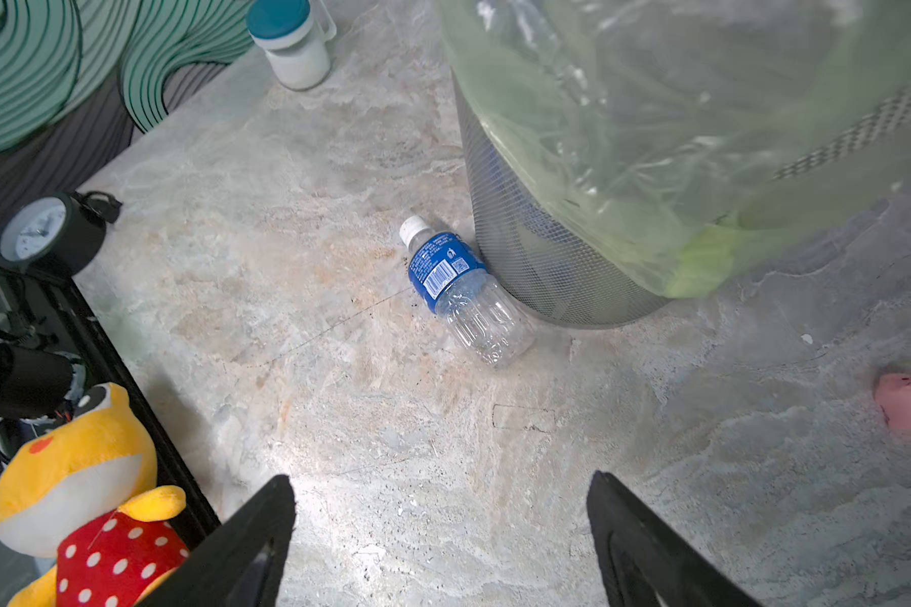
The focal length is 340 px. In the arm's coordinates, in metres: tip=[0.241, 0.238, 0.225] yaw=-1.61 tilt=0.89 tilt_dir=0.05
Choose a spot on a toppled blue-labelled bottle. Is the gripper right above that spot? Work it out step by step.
Toppled blue-labelled bottle: pixel (453, 283)
Where the gripper would land: (465, 469)
Offset right in the image ≈ -0.002 m
Offset up in the image ≈ 0.137 m
Image right, in the arm's axes = (cos(yaw), sin(yaw)) = (cos(-1.61), sin(-1.61)) = (-0.039, -0.999)
Image up, in the arm's axes = (-sin(yaw), cos(yaw)) = (0.999, -0.039)
Move = offset right * image right + offset up * image up = -0.002 * (-0.039, -0.999) + 0.137 * (0.999, -0.039) = (0.137, -0.003) m
Target = tip + move = (0.241, 0.238) + (0.137, -0.003) = (0.378, 0.235) m
Distance to move = sqrt(0.137^2 + (-0.003)^2) = 0.137 m
Lined up (within 0.02 m)? 0.137 >= 0.02, so no
